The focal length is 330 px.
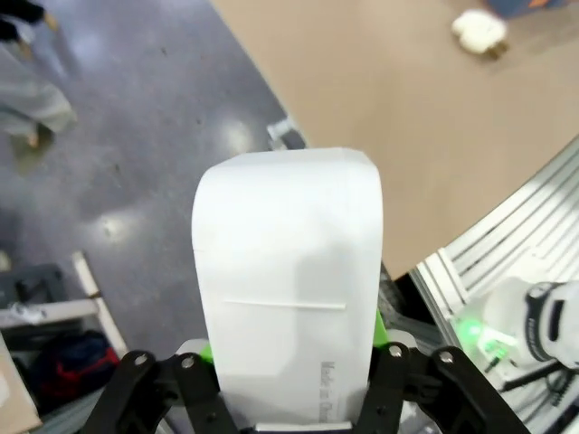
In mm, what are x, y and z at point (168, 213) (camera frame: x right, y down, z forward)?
(-501, -34, 1305)

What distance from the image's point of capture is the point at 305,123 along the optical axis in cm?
39.5

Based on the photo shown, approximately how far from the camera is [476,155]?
391 mm

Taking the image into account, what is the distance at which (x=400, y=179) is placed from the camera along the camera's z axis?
38.5 cm

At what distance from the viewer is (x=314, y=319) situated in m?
0.085

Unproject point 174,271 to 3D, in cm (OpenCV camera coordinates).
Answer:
(-46.8, 20.3, 127.2)

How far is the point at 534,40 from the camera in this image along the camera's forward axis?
0.430 meters

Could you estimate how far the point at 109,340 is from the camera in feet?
3.910

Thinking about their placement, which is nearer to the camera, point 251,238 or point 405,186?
point 251,238

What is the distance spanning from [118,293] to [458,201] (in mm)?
1328

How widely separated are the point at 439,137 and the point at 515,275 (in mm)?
330

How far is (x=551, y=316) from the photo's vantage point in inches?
12.91

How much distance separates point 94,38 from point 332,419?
6.851ft

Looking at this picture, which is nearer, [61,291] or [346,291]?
[346,291]

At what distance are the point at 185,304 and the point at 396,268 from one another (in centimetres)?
107.6

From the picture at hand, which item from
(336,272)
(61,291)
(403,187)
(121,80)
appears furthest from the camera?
(121,80)

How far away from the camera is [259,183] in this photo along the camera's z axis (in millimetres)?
85

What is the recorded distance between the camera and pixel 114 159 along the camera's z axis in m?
1.337

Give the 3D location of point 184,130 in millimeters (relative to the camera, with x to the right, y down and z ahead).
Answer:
(-463, -402, 1359)

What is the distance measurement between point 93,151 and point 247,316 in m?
1.594

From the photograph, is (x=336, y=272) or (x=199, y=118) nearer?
(x=336, y=272)

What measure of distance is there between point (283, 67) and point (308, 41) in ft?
0.191

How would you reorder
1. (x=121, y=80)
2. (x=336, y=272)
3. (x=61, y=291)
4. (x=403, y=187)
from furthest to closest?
(x=121, y=80)
(x=61, y=291)
(x=403, y=187)
(x=336, y=272)
